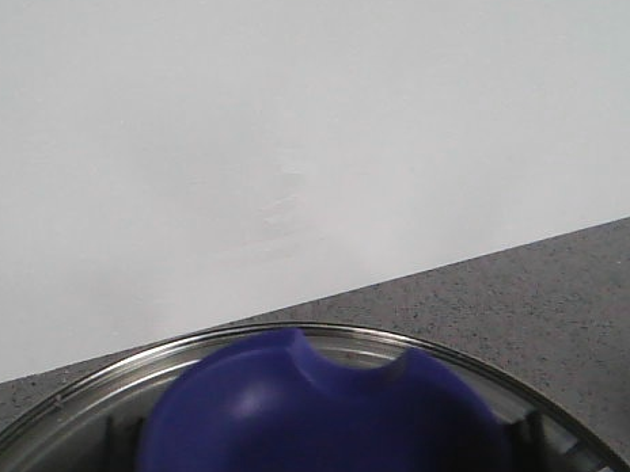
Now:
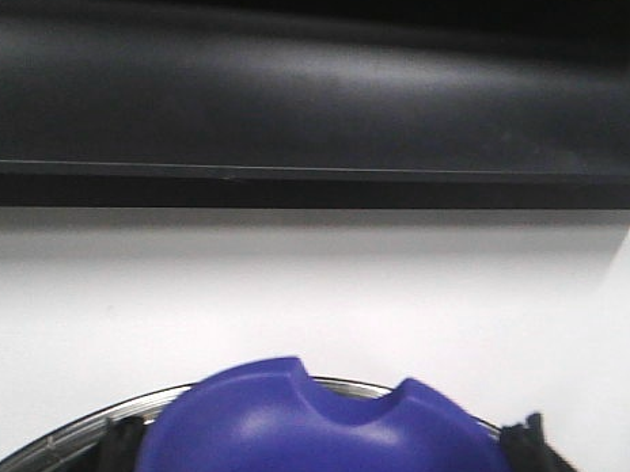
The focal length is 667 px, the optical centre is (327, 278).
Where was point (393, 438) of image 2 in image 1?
moved
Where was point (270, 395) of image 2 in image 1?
moved
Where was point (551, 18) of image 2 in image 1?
out of view
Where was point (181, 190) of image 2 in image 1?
out of view
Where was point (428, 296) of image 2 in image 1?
out of view
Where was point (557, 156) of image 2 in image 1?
out of view
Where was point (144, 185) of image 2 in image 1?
out of view
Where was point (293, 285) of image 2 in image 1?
out of view
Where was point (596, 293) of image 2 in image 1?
out of view
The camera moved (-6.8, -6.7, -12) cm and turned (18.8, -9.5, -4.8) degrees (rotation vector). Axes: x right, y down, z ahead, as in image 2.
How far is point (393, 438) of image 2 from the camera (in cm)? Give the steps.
Same point in image 1: it moved, so can't triangulate
Depth by eye ~ 11.1 cm
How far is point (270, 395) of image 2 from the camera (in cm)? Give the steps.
Same point in image 1: it moved, so can't triangulate
Depth by eye ~ 11.3 cm
